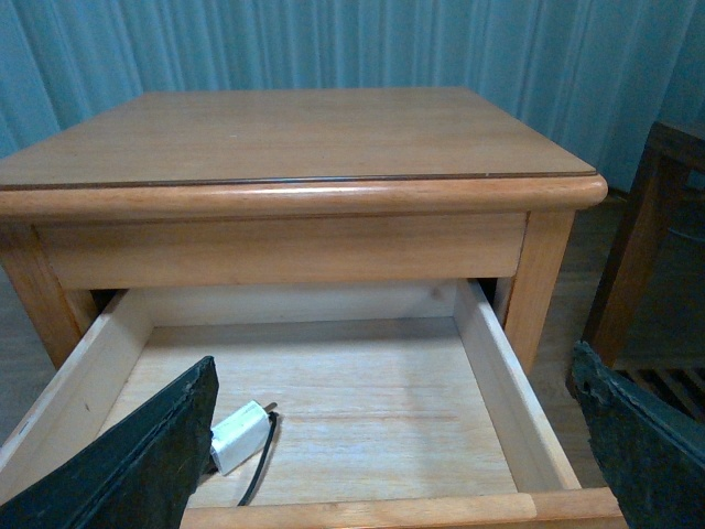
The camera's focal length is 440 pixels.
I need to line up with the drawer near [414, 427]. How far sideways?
Right: 0.042 m.
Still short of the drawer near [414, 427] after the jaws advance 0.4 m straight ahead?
No.
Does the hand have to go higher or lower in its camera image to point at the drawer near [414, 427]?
Down.
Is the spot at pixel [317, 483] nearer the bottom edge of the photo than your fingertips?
Yes.
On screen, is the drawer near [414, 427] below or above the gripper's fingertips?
Below.
